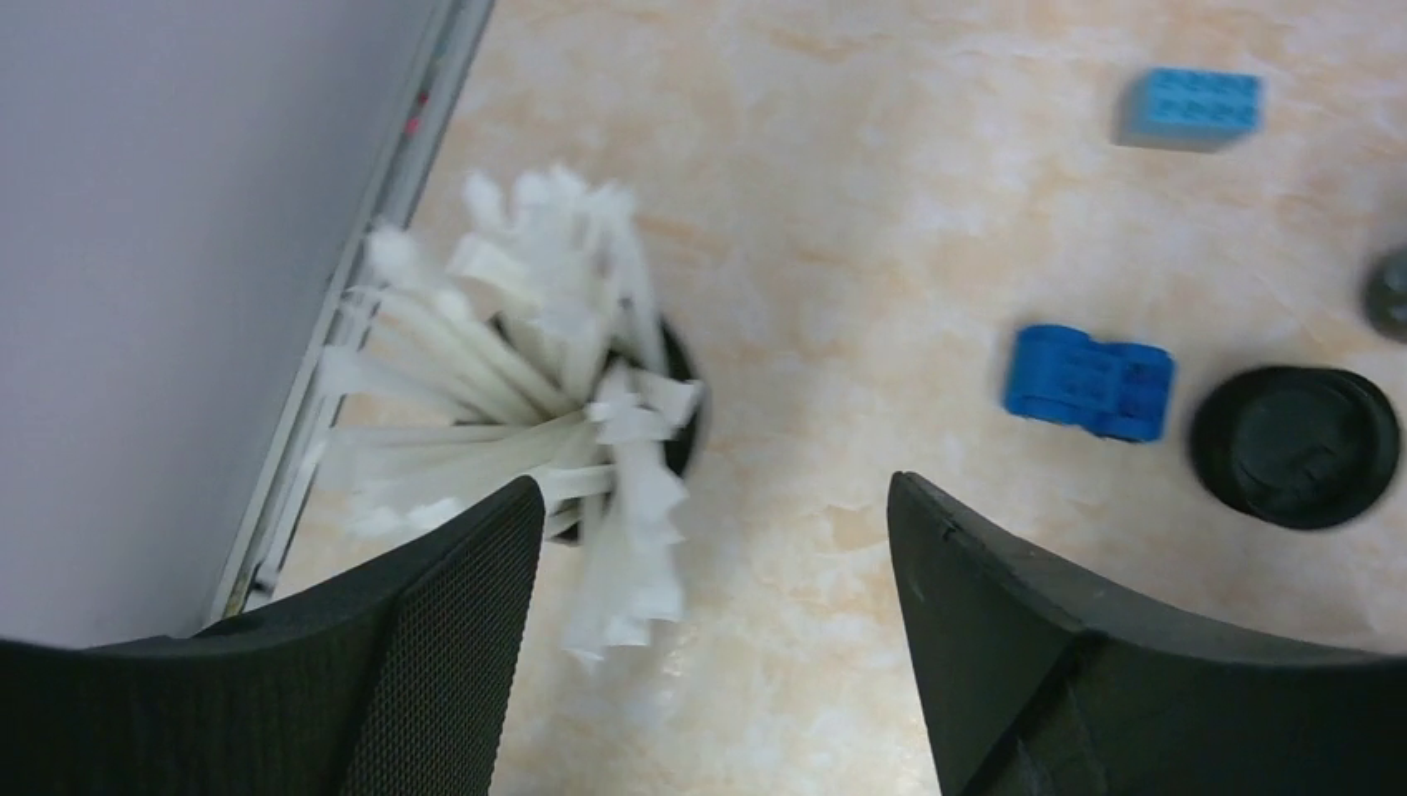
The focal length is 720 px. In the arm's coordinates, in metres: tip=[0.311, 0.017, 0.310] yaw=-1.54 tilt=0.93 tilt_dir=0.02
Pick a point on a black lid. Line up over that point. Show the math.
Black lid: pixel (1296, 435)
Going straight down, the gripper lands at: (709, 459)
Gap right in the image: about 0.332 m
Gap up in the image: about 0.014 m
Image right, in the arm's axes = (cos(yaw), sin(yaw)) = (cos(-1.54), sin(-1.54)) = (0.031, -1.000)
Image up, in the arm's axes = (-sin(yaw), cos(yaw)) = (1.000, 0.031)
Move = gap right * image right + gap up * image up = 0.332 * (0.031, -1.000) + 0.014 * (1.000, 0.031) = (0.024, -0.332) m
Target = tip + move = (0.311, 0.017) + (0.024, -0.332) = (0.335, -0.315) m
Distance to move = sqrt(0.024^2 + (-0.332)^2) = 0.333 m
Already lined up (within 0.02 m)? 0.333 >= 0.02, so no
